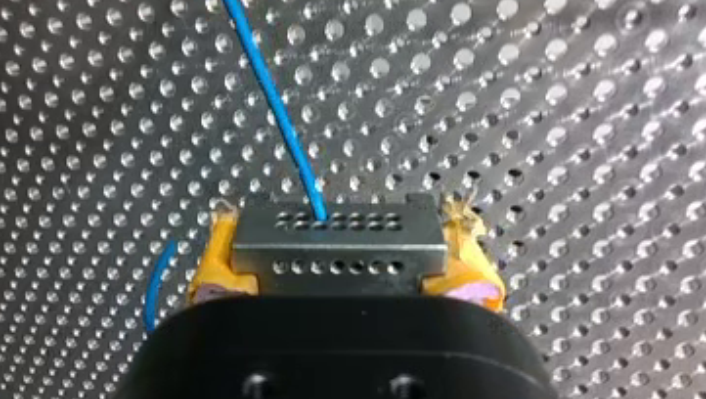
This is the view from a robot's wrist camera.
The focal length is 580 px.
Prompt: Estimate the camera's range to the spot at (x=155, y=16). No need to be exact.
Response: approximately 30 centimetres

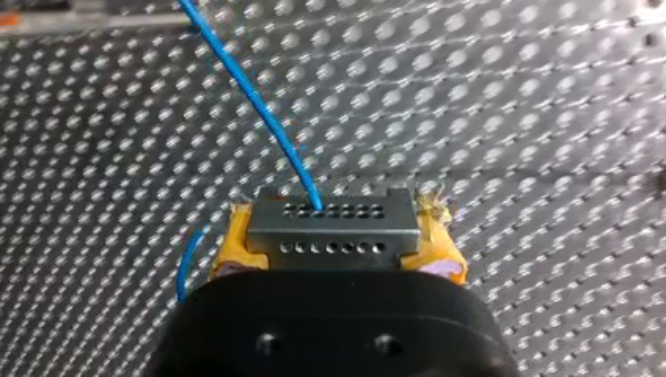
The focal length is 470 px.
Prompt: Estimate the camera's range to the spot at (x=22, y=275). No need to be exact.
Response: approximately 43 centimetres

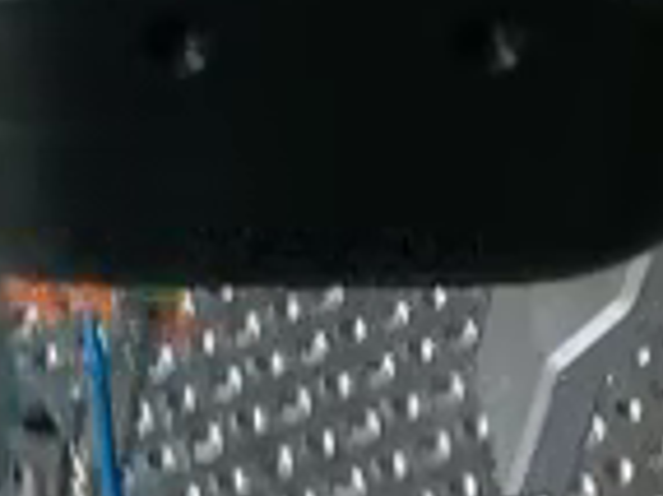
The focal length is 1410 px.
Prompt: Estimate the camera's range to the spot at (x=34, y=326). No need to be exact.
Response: approximately 39 centimetres

